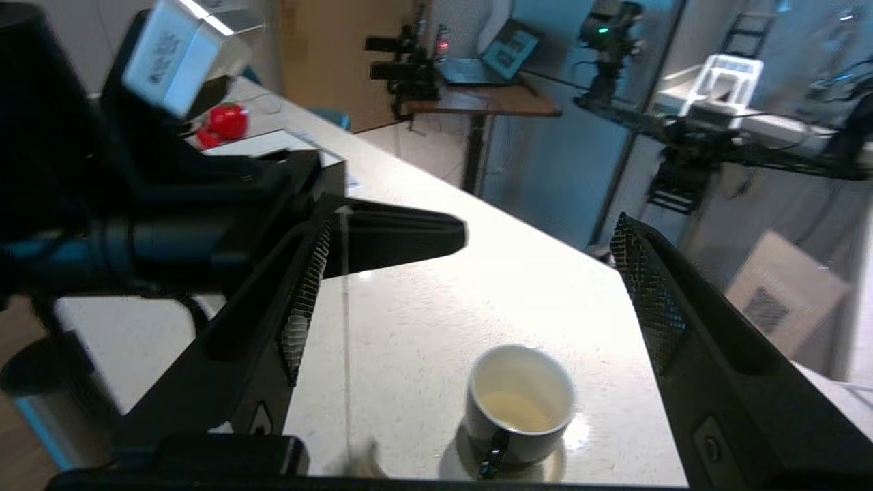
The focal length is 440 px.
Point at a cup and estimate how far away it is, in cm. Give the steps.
Position in the image: (520, 387)
Endpoints: (501, 346), (535, 462)
Span in the image = √((535 - 501)² + (462 - 346)²) = 121 px
Physical span ≈ 9.6 cm
Distance from the camera = focal length × physical span / span in the image = 440 × 9.6 / 121 = 34.9 cm
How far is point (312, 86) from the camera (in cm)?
331.1
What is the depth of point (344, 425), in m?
0.423
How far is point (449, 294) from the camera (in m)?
0.589
